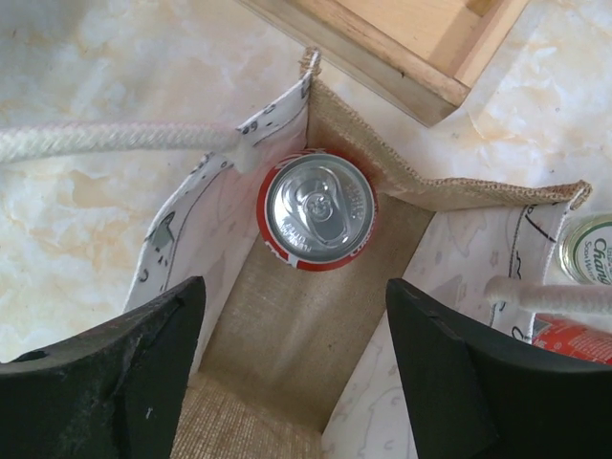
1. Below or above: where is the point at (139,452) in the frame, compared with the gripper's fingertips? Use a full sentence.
The point at (139,452) appears below the gripper's fingertips in the frame.
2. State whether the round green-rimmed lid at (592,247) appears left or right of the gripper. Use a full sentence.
For alignment with the round green-rimmed lid at (592,247), the direction of travel is right.
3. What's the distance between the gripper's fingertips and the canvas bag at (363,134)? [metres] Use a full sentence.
The distance separating the canvas bag at (363,134) from the fingertips is 0.067 metres.
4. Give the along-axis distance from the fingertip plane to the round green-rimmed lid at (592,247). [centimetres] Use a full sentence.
Along the tool axis, the round green-rimmed lid at (592,247) sits beyond the tool tip by 8.0 centimetres.
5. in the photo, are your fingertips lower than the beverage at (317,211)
Yes.
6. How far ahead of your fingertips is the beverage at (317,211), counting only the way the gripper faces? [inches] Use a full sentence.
The along-axis distance from the fingertips to the beverage at (317,211) works out to 1.7 inches.
